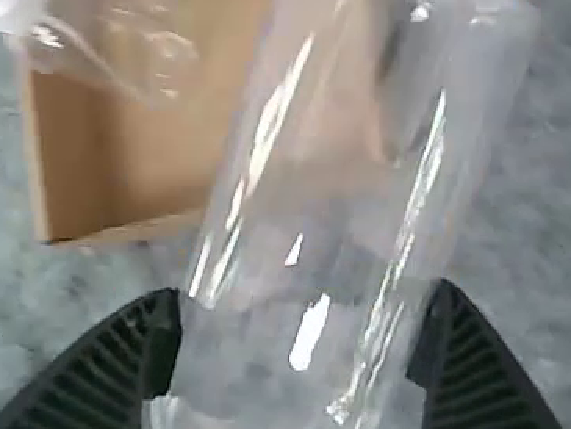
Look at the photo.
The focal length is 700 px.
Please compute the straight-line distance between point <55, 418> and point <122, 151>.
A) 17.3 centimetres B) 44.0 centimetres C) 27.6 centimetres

C)

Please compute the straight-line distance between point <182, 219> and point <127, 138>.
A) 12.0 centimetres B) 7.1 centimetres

B)

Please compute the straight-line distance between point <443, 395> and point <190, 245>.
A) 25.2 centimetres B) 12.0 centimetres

A)

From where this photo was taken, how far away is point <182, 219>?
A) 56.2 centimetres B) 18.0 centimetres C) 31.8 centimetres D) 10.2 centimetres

C)

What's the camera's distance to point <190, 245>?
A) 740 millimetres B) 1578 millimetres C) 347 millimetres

C)

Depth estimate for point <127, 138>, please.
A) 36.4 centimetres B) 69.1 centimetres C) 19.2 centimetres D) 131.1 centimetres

A)

